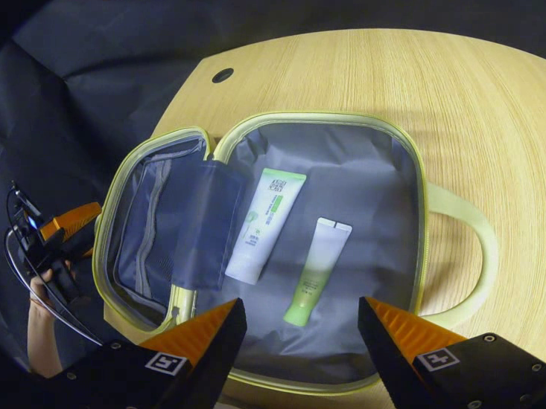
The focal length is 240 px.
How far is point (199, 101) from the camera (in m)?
0.431
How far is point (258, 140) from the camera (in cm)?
27.7
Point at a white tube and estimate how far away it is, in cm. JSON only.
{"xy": [264, 226], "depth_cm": 25.7}
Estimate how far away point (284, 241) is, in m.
0.258
